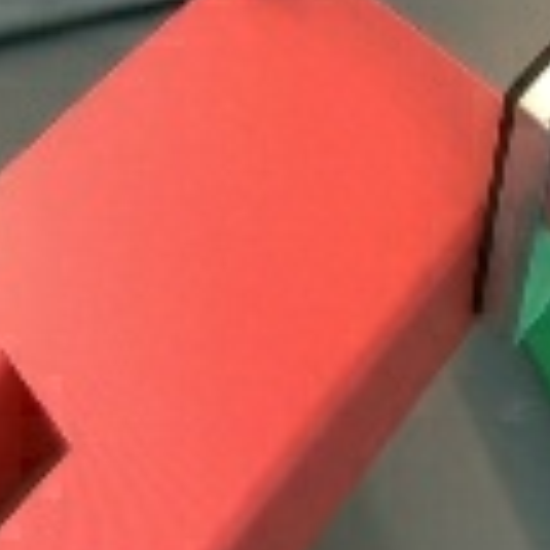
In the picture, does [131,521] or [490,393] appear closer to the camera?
[131,521]

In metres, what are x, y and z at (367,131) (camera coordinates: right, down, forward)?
(0.016, -0.018, 0.135)

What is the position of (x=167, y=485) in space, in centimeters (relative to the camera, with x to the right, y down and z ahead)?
(-1.4, 2.1, 10.9)

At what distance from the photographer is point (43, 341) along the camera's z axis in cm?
12.0

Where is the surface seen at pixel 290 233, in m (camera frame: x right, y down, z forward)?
(0.003, -0.005, 0.127)

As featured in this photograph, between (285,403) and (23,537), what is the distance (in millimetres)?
37

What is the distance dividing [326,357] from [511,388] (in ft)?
0.774

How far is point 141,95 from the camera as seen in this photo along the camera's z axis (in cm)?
14.0

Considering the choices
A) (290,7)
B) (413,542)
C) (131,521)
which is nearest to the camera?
(131,521)

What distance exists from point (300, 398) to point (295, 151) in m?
0.034

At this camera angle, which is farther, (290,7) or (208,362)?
(290,7)

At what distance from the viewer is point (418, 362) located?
0.133 m

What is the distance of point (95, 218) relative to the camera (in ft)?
0.424

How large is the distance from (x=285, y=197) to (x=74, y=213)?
33mm

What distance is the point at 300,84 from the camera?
140 millimetres

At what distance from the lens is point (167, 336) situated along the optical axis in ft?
0.392

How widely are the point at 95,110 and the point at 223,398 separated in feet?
0.157

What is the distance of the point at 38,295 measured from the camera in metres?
0.124

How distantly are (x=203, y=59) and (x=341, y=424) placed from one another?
0.056 meters

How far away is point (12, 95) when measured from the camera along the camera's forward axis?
463 mm

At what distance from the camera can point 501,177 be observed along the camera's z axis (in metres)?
0.118

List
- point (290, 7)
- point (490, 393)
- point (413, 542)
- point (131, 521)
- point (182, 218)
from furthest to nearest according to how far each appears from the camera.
1. point (490, 393)
2. point (413, 542)
3. point (290, 7)
4. point (182, 218)
5. point (131, 521)
